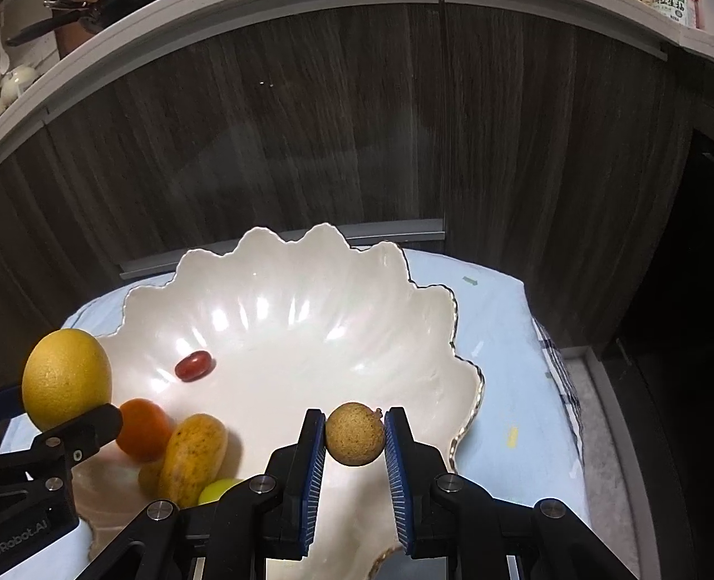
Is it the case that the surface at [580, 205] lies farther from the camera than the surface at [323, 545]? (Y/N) Y
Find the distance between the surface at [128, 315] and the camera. Roughly 24.5 centimetres
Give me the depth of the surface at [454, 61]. Roughly 33.2 centimetres
